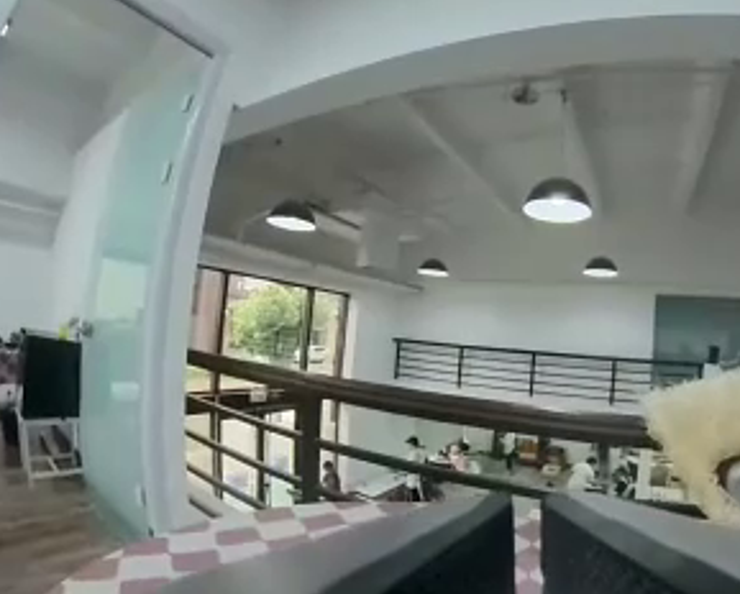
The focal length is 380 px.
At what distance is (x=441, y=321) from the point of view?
737.5cm

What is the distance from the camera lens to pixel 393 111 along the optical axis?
389.8 cm

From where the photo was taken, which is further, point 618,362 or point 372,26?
point 618,362

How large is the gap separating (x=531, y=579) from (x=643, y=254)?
18.995 feet

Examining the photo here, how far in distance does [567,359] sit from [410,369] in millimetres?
3132

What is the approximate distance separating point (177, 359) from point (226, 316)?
473.8 cm

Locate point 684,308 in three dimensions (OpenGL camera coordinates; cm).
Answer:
(464.8, -14.7, -446.5)

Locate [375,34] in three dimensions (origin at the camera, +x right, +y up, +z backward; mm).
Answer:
(-47, 1063, -1468)

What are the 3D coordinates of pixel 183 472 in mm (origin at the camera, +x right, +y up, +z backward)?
(-915, -785, -1787)

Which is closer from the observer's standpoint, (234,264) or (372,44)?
(372,44)

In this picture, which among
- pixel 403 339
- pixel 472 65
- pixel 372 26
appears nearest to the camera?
pixel 472 65

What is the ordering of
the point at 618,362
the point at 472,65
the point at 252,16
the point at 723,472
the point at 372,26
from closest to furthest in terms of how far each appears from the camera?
the point at 723,472
the point at 472,65
the point at 372,26
the point at 252,16
the point at 618,362

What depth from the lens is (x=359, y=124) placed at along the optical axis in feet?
13.902

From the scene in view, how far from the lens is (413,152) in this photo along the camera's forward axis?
15.155 ft

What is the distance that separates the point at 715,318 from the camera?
411.0 centimetres

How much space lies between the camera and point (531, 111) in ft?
11.243

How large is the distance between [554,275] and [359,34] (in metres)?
5.276

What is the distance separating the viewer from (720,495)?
0.276ft

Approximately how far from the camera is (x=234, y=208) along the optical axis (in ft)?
18.495

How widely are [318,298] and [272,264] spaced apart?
125.7 centimetres

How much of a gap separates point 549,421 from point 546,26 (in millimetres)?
1199

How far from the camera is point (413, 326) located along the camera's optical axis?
25.390ft

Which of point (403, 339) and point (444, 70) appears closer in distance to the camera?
point (444, 70)
